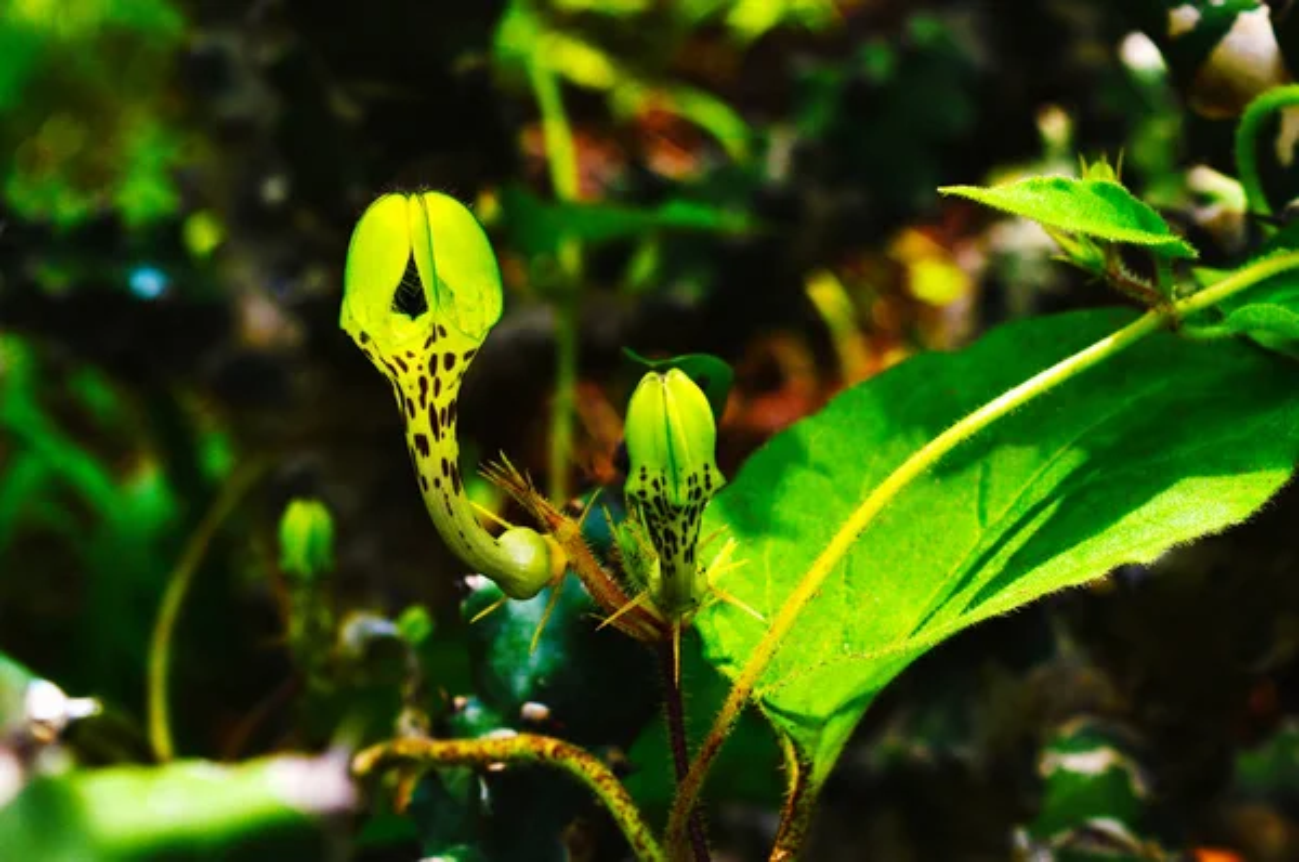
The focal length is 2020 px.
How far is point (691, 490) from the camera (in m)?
0.148
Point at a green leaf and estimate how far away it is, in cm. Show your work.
Location: (1083, 211)
Edges: (940, 189), (1193, 250)
Size in pixels = √((1193 - 940)² + (250 - 189)²) = 260 px
Real size ≈ 1.9 cm
Depth = focal length × real size / size in pixels = 2020 × 1.9 / 260 = 14.8 cm
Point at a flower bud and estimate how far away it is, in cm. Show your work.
Location: (672, 481)
Edges: (670, 371), (676, 616)
Size in pixels = √((676 - 670)² + (616 - 371)²) = 245 px
Real size ≈ 1.8 cm
Depth = focal length × real size / size in pixels = 2020 × 1.8 / 245 = 14.8 cm
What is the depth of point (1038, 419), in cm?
16.9
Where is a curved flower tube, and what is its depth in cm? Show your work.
Location: (436, 362)
Edges: (392, 198), (509, 596)
Size in pixels = √((509 - 392)² + (596 - 198)²) = 415 px
Real size ≈ 3.1 cm
Depth = focal length × real size / size in pixels = 2020 × 3.1 / 415 = 15.1 cm
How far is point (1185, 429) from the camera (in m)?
0.163
